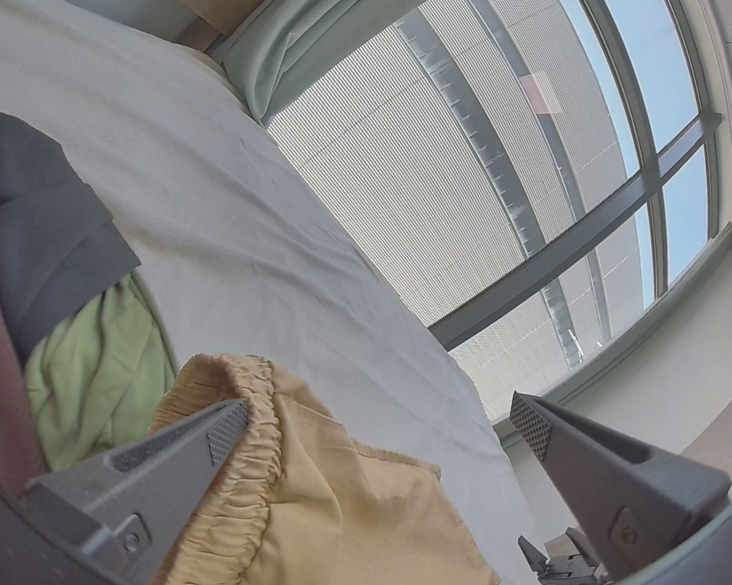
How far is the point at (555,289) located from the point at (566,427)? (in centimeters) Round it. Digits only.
163
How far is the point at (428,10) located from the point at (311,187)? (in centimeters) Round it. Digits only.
82
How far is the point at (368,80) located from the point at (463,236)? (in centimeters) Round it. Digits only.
79
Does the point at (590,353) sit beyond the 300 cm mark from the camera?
no
